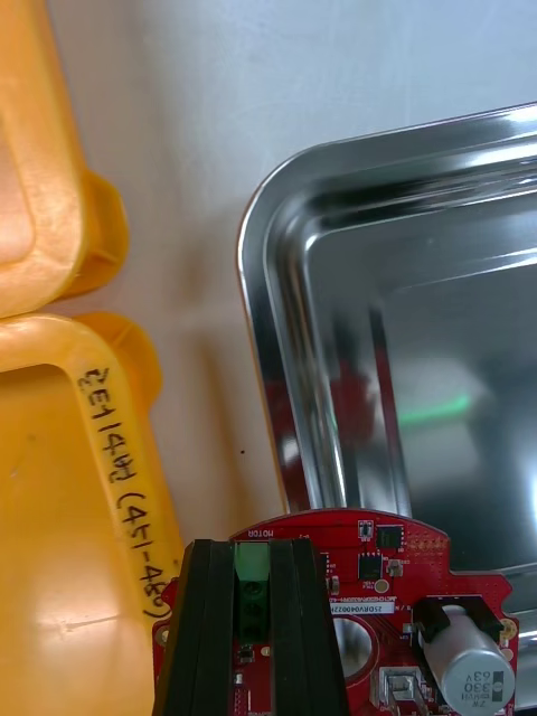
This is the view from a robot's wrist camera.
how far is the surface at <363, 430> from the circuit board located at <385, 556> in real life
About 8.4 centimeters apart.
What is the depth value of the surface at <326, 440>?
20.2 centimeters, roughly.
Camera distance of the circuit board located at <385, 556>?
12.2 centimeters or so.
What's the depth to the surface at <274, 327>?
I'd say 16.4 centimeters.
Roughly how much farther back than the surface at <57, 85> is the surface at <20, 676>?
Around 10.4 centimeters, I think.
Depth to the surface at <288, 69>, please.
I'd estimate 17.8 centimeters.
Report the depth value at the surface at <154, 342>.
19.8 centimeters, roughly.
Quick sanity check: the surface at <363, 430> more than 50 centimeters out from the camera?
No
